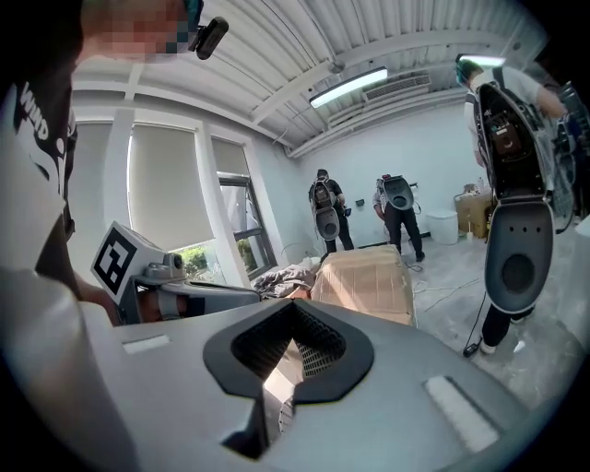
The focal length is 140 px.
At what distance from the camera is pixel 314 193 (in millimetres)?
1867

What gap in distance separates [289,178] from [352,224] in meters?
1.647

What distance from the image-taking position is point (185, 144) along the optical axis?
4.034 feet

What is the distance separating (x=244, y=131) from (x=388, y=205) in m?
2.358

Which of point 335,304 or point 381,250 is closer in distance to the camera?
point 335,304

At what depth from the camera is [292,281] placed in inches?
40.79

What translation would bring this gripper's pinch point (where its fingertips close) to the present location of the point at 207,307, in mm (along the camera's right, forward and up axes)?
(-76, 3, -17)

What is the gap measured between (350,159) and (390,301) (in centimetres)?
285.5

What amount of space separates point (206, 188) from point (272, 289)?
50.27 inches

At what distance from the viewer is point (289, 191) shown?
2.584 metres

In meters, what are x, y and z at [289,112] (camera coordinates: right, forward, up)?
(-0.128, 1.960, 2.065)

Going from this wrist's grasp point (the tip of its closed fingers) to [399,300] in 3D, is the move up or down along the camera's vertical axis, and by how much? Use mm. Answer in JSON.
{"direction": "down", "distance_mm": 292}

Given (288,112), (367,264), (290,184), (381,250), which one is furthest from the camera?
(290,184)

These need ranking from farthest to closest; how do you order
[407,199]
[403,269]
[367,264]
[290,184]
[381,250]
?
[290,184]
[407,199]
[381,250]
[367,264]
[403,269]

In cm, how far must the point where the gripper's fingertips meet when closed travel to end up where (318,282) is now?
85.2

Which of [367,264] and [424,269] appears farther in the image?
[424,269]

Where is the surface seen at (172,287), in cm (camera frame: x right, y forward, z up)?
(-11.8, 10.2, -5.2)

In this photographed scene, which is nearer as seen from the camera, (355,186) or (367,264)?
(367,264)

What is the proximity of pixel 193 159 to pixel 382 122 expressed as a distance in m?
3.285

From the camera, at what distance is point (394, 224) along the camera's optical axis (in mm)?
1545

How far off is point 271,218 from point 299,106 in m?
1.961

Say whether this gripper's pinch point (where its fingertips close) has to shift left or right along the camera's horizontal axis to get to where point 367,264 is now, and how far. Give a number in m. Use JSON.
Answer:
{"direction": "right", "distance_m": 0.444}

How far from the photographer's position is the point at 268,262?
88.53 inches

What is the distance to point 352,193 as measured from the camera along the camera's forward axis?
108.78 inches

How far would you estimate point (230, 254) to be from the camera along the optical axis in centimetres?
137.1

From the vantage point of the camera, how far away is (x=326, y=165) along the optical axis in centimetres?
288.9

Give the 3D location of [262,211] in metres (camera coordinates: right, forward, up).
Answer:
(-0.533, 2.123, 0.334)
